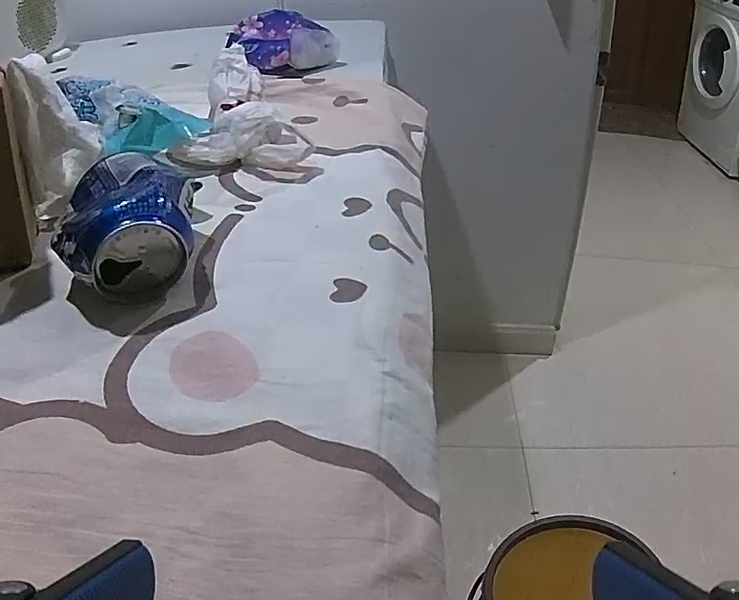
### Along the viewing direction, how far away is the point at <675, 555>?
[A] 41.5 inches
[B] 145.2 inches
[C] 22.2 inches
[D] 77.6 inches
[A] 41.5 inches

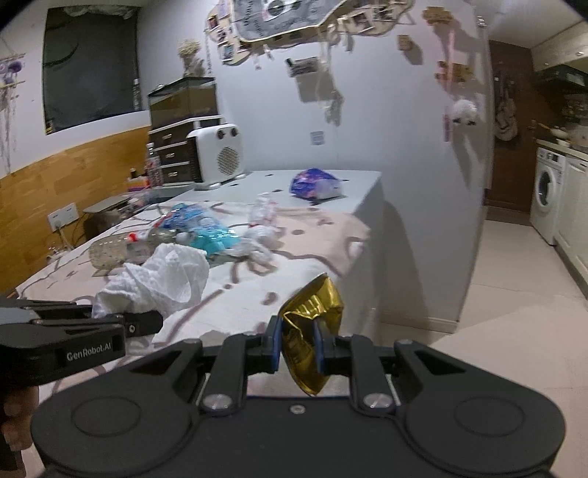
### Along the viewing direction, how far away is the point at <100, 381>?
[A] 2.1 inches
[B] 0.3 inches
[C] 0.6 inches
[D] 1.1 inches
[A] 2.1 inches

